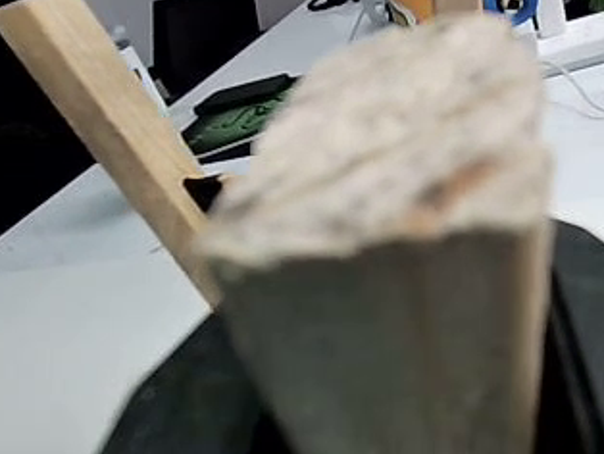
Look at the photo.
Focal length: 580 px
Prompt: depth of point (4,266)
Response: 742 millimetres

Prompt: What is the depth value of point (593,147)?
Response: 449 millimetres

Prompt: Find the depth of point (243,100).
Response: 941 millimetres

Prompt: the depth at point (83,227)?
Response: 750 millimetres

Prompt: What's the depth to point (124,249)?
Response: 654 millimetres

